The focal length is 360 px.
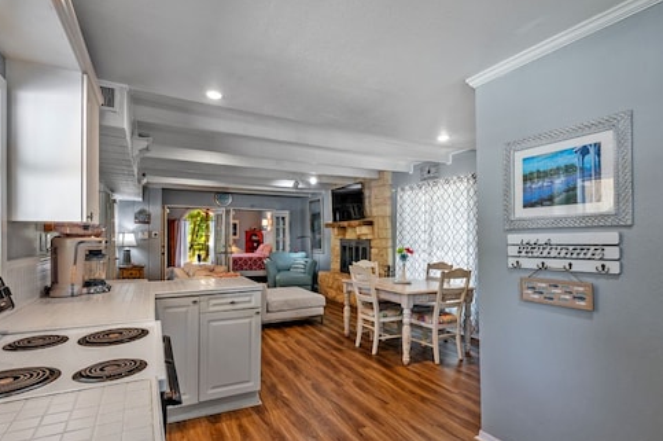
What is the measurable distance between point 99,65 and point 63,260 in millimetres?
1176

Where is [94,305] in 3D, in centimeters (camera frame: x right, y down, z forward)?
(-130, 47, 193)

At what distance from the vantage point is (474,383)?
2.94m

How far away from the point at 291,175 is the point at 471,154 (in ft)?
10.2

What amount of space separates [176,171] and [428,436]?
17.0 feet

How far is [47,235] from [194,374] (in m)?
1.28

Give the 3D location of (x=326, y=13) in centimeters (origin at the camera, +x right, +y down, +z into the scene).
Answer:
(-3, -92, 167)

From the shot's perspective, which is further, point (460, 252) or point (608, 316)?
point (460, 252)

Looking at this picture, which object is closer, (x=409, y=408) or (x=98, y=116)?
(x=98, y=116)

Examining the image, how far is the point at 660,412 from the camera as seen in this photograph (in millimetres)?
1417

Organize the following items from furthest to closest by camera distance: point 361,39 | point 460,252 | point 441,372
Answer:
point 460,252
point 441,372
point 361,39

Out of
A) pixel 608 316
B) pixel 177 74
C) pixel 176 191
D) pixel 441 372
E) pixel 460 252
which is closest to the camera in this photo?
pixel 608 316

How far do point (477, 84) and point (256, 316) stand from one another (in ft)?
7.10

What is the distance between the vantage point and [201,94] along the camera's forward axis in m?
2.56

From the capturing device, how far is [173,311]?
236 centimetres

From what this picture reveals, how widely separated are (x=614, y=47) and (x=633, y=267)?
980 millimetres

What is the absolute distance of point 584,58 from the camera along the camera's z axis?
5.79 ft

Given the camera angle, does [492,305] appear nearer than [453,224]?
Yes

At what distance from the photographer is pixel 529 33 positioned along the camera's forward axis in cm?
182

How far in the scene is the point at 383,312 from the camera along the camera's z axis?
12.3 ft

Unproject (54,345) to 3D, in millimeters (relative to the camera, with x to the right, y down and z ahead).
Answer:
(-998, 453, 1253)

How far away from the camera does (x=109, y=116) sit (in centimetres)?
226

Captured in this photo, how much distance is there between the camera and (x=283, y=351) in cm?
378
